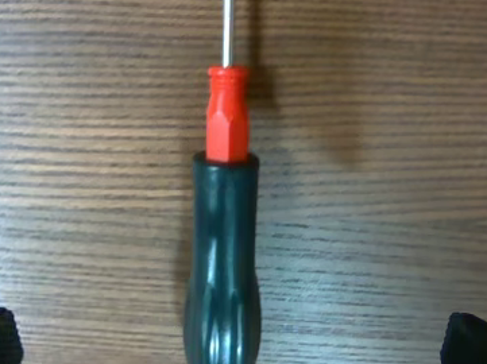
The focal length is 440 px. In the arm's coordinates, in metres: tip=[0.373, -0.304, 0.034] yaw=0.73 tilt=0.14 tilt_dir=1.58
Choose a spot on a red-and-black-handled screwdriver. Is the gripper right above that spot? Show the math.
Red-and-black-handled screwdriver: pixel (223, 304)
Spot straight below the gripper: (223, 273)
Gap right in the image ≈ 0.000 m
Gap up in the image ≈ -0.009 m
Image right, in the arm's axes = (cos(yaw), sin(yaw)) = (cos(0.73), sin(0.73)) = (0.745, 0.667)
Image up, in the arm's axes = (-sin(yaw), cos(yaw)) = (-0.667, 0.745)
Move = gap right × image right + gap up × image up = 0.000 × (0.745, 0.667) + (-0.009) × (-0.667, 0.745) = (0.006, -0.007) m
New position = tip + move = (0.373, -0.304) + (0.006, -0.007) = (0.379, -0.311) m
Distance to move = √(0.006² + (-0.007)²) = 0.009 m
Lined up (within 0.02 m)? 0.009 < 0.02, so yes
